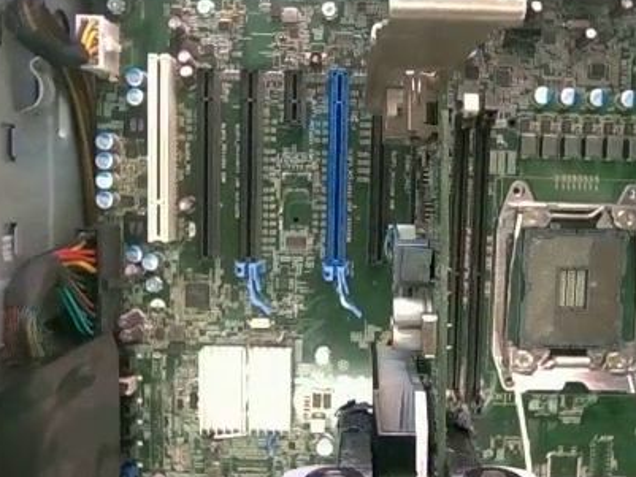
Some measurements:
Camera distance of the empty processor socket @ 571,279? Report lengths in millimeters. 295 millimeters
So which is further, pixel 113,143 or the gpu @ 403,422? pixel 113,143
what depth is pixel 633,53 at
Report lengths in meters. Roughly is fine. 0.29 meters
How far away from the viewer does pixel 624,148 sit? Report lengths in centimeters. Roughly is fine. 29 centimeters
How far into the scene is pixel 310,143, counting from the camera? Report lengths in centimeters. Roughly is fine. 30 centimeters
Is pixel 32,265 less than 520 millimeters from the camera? yes
